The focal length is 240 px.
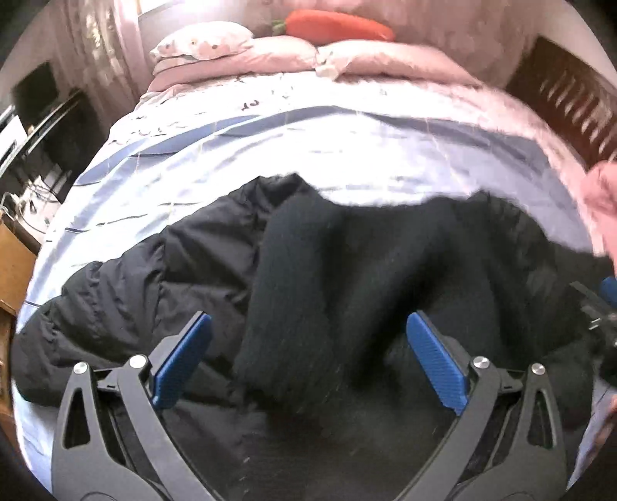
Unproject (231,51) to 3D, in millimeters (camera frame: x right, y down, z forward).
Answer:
(-267, -674, 582)

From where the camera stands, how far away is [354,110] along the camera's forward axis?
0.45 meters

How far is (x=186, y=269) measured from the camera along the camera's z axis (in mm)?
212

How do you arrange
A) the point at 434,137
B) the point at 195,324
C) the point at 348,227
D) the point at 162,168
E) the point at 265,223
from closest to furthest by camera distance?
1. the point at 195,324
2. the point at 348,227
3. the point at 265,223
4. the point at 162,168
5. the point at 434,137

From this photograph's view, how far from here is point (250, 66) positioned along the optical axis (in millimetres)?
623

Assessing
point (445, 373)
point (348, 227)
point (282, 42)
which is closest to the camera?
point (445, 373)

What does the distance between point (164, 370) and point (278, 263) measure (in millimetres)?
128

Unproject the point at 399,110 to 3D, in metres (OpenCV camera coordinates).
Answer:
(0.218, -0.325, 0.474)

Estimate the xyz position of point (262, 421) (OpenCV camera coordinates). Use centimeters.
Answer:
(-3.6, 13.7, 14.5)

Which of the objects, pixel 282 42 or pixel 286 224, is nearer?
pixel 286 224

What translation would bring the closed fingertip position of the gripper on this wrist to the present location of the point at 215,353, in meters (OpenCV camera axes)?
(-0.077, 0.055, 0.041)

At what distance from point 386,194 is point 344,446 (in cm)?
30.9

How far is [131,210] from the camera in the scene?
0.31 metres

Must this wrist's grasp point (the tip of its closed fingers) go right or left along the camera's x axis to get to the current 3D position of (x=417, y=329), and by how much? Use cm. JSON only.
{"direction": "right", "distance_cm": 5.1}

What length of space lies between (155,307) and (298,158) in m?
0.29

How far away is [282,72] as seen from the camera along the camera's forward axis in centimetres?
65.1

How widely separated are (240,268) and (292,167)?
196 mm

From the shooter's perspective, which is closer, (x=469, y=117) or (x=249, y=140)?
(x=249, y=140)

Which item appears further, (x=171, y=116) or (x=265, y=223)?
(x=171, y=116)

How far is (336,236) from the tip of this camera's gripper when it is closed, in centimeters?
8.5

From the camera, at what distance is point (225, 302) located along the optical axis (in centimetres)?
19.5

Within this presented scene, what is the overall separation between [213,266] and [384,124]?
436mm

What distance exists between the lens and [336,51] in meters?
0.59

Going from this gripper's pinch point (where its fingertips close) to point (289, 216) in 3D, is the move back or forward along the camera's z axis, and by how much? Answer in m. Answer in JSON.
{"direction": "forward", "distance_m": 0.078}

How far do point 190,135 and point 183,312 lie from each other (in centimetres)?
36.1

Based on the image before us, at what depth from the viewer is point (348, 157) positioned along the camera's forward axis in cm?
36.5

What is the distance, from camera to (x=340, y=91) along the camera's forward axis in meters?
0.54
